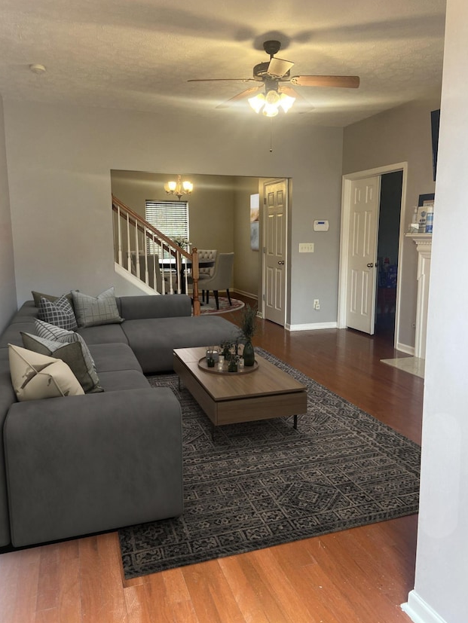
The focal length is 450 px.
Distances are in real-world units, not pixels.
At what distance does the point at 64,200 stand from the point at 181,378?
111 inches

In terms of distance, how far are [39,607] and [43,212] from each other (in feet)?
14.7

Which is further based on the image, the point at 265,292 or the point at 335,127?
the point at 265,292

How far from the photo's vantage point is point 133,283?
5790 millimetres

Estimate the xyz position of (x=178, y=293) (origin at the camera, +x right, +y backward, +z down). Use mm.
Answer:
(-728, -5994, -240)

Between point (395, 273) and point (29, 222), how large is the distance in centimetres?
504

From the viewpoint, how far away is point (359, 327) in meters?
6.46

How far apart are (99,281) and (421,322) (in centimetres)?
378

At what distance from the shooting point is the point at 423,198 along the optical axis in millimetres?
4951

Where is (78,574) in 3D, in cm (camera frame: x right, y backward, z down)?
(-63, -186, 107)

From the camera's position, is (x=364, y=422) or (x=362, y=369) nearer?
(x=364, y=422)

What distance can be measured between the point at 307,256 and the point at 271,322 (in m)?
1.28

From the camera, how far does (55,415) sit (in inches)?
77.5

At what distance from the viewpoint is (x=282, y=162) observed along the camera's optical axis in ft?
20.3

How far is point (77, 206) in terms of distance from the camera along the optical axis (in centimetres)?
538

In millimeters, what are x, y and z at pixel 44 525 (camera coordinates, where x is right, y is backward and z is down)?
(-820, -1963, 923)

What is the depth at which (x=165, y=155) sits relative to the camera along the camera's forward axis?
563 centimetres

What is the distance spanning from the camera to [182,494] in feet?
7.09

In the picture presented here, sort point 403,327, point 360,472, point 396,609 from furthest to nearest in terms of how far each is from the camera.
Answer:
1. point 403,327
2. point 360,472
3. point 396,609

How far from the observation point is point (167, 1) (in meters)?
2.82

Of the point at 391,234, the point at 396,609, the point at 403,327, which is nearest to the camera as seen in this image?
the point at 396,609

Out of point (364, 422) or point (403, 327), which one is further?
point (403, 327)

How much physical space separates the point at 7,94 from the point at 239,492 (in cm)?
467
